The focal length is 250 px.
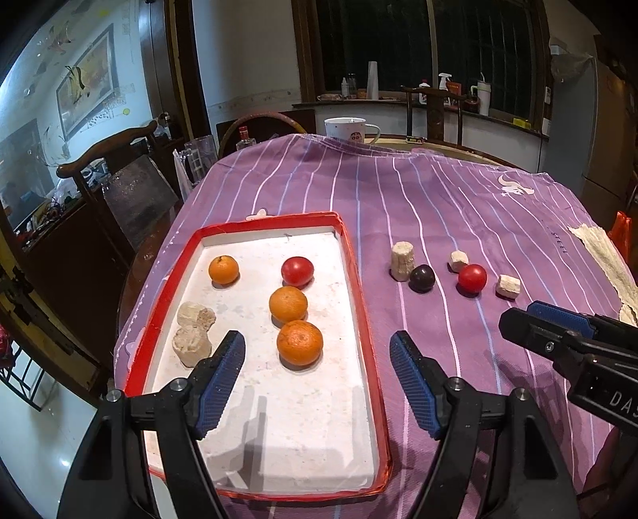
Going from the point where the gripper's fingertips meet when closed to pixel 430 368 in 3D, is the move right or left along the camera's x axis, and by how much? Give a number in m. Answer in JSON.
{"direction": "right", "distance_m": 0.044}

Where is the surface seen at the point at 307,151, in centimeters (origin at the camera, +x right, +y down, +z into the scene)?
(-2.3, -26.0, 50.3)

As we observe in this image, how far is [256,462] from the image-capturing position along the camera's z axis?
128mm

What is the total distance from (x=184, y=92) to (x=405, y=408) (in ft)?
5.968

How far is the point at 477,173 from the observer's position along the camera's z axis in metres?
0.479

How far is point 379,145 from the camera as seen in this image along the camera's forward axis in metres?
0.733

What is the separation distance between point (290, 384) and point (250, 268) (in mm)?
150

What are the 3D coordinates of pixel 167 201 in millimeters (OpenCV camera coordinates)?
(-508, -228, 697)

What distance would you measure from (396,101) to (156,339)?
67.30 inches

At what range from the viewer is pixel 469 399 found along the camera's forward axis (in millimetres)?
61

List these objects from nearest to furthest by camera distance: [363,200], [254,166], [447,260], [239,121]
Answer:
[447,260]
[363,200]
[254,166]
[239,121]

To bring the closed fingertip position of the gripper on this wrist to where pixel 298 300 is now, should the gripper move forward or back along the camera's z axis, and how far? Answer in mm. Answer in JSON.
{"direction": "forward", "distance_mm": 76}

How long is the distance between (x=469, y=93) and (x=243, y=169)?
1669mm

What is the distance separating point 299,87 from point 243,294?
5.440ft

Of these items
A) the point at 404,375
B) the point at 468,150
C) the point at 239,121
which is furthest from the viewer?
the point at 239,121

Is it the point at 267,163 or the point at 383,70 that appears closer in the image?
the point at 267,163

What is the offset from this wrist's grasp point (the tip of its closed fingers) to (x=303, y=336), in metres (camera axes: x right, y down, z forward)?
(-0.010, 0.015, 0.045)

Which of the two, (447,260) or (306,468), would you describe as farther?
(447,260)

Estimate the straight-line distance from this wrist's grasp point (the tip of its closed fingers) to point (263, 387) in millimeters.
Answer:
85

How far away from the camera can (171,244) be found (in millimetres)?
341

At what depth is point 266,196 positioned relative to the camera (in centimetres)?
39.6

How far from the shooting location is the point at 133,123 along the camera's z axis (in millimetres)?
931

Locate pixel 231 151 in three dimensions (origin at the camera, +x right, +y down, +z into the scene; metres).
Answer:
(-0.672, -0.912, 1.669)

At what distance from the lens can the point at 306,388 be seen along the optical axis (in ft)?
0.565

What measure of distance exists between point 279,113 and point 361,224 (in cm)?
153.6

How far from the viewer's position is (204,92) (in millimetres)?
1376

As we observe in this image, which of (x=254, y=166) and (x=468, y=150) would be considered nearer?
(x=254, y=166)
